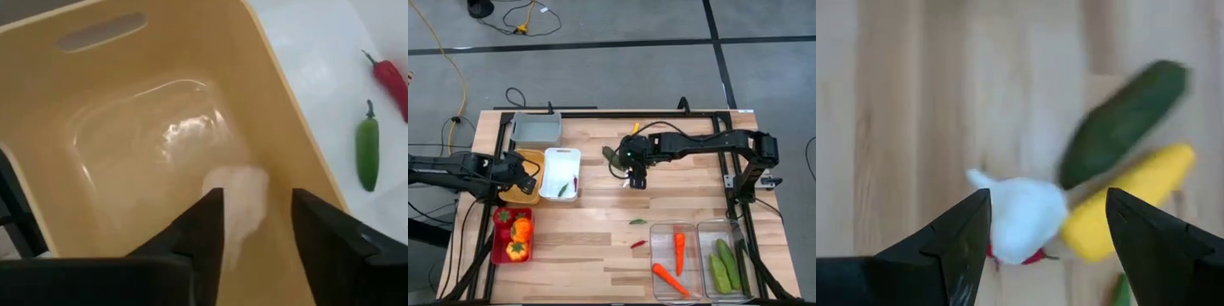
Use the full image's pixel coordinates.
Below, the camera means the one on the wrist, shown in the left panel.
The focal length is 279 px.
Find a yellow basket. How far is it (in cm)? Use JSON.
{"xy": [14, 48], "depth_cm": 12.6}
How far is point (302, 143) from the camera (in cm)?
14.5
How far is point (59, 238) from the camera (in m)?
0.15
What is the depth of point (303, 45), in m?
0.23
